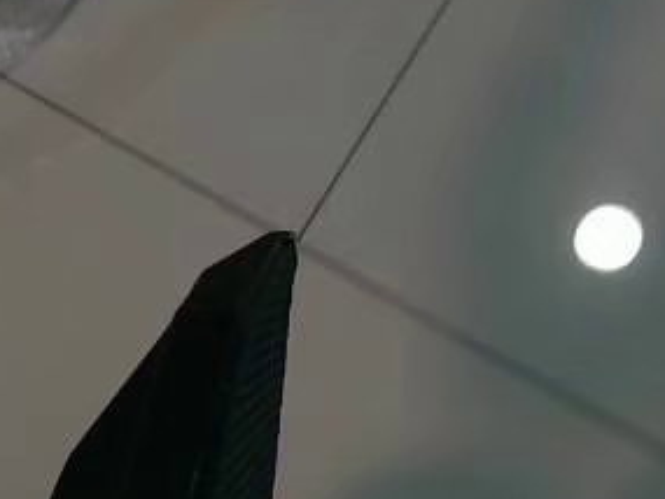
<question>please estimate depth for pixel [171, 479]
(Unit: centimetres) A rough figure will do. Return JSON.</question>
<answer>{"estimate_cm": 8}</answer>
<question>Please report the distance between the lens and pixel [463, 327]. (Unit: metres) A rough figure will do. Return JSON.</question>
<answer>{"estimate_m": 0.69}</answer>
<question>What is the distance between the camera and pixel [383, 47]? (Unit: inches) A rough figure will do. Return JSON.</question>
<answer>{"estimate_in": 31}</answer>
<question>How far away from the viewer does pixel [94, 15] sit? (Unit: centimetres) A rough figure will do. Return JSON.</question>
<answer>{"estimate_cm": 87}</answer>
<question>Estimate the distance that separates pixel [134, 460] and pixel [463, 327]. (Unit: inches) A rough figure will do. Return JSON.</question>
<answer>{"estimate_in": 24}</answer>
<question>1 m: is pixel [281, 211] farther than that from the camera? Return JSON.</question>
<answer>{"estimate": false}</answer>
